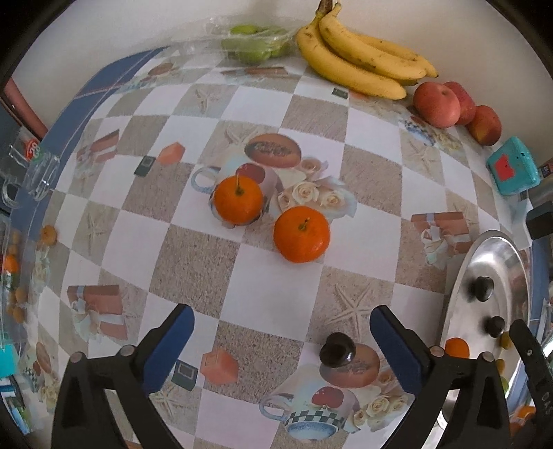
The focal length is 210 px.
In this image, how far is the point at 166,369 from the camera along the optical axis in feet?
0.228

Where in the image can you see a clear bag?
[256, 43]

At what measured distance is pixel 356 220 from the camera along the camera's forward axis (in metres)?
0.175

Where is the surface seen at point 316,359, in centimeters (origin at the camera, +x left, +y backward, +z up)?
(-2.9, -14.6, -9.1)

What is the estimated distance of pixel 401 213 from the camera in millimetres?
178

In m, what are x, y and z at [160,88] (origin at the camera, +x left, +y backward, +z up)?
(0.170, -0.207, 0.221)

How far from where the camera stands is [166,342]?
0.074m

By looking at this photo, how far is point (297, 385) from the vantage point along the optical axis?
0.139 metres

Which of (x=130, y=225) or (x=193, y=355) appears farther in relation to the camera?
(x=130, y=225)

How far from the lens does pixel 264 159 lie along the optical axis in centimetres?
18.6

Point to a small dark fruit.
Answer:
(337, 351)

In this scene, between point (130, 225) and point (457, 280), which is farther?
point (130, 225)

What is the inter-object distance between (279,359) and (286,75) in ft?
1.068

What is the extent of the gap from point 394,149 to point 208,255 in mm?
219

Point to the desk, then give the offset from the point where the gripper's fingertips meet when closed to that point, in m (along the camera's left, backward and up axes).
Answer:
(262, 276), offset (0.013, -0.030, 0.009)

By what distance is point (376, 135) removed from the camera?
198 mm

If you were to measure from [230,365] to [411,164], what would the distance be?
0.864ft

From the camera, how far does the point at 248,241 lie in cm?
16.7

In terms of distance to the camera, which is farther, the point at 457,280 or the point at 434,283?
the point at 434,283

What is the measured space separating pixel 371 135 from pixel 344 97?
0.225 ft
